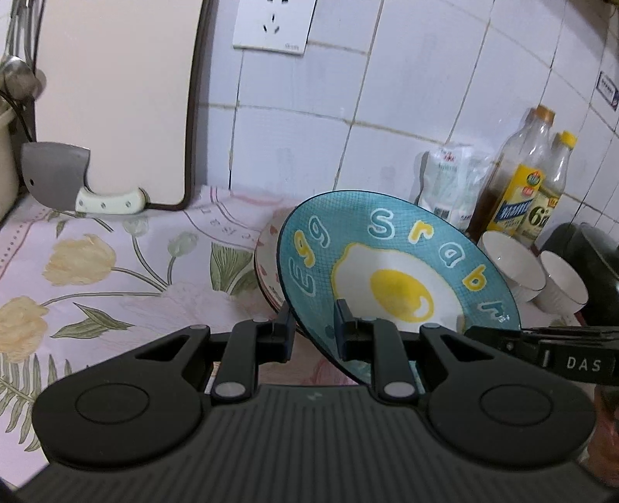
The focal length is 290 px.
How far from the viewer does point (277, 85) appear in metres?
0.319

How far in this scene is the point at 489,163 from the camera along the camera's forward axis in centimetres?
37.5

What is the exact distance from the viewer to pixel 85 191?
0.298 m

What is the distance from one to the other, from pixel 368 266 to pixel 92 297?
262 millimetres

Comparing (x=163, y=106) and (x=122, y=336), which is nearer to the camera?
(x=122, y=336)

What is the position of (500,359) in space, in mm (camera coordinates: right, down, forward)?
(54, 34, 64)

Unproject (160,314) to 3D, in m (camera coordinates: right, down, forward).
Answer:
(-0.137, 0.068, 0.232)

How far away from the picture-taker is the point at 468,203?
39.6cm

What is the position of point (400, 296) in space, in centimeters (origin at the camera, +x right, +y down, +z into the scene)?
(6.3, 4.1, 19.5)

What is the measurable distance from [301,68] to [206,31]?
126mm

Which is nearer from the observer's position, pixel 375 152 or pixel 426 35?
pixel 426 35

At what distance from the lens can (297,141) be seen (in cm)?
37.0

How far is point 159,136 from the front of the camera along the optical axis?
0.968 ft

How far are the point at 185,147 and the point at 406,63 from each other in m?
0.294

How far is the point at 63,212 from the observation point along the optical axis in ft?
0.956

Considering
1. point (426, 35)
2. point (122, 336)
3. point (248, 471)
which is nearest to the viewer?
point (248, 471)

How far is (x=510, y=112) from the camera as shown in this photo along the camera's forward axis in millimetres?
338

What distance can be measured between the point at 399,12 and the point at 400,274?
0.309 m

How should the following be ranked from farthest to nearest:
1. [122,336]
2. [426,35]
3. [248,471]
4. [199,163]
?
1. [199,163]
2. [426,35]
3. [122,336]
4. [248,471]

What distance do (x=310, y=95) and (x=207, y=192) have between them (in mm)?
189

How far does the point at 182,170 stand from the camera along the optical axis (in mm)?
321

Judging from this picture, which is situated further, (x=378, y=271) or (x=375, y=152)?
(x=375, y=152)

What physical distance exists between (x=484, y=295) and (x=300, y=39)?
32.6cm
